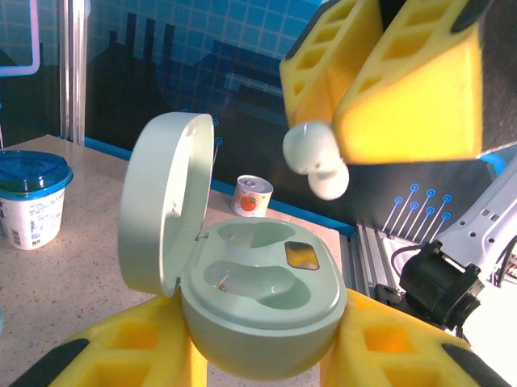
Distance from camera: which is greater, the lid at pixel 31,175 or the tiny pale seated earbud?
Probably the lid.
Give your best guess for how wide the tiny pale seated earbud is.
About 0.5 in.
how far away is the lid at pixel 31,175 from the charging case at pixel 259,280
Looks like 16.5 in.
